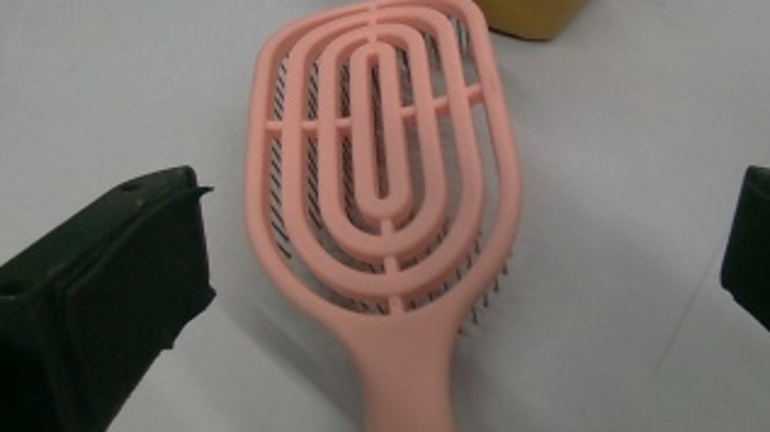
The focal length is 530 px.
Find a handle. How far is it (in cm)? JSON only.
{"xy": [411, 389], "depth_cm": 12.0}
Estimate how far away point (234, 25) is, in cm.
21.8
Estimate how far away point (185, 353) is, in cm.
14.8
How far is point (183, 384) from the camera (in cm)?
14.3
